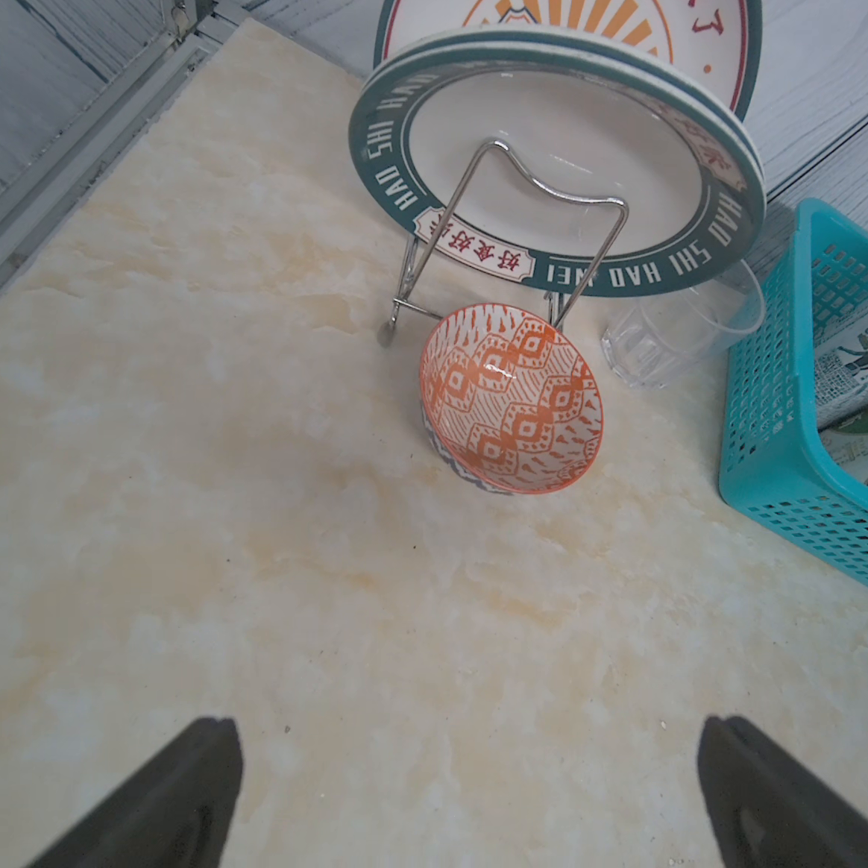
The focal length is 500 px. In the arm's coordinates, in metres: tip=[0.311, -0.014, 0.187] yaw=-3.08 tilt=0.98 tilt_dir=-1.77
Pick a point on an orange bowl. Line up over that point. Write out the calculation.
Orange bowl: pixel (513, 406)
Where the gripper would land: (325, 720)
Offset right in the picture ≈ 0.101 m
Offset up in the picture ≈ 0.175 m
Picture right, in the arm's axes = (cos(yaw), sin(yaw)) = (cos(-3.08), sin(-3.08)) = (-0.998, -0.062)
Picture up, in the arm's axes = (-sin(yaw), cos(yaw)) = (0.062, -0.998)
Move = offset right × picture right + offset up × picture up = 0.101 × (-0.998, -0.062) + 0.175 × (0.062, -0.998) = (-0.090, -0.181) m
Target = tip + move = (0.311, -0.014) + (-0.090, -0.181) = (0.221, -0.195) m
Length of the move = √((-0.090)² + (-0.181)²) = 0.202 m
Lined up before the move (within 0.02 m)? 0.202 ≥ 0.02, so no
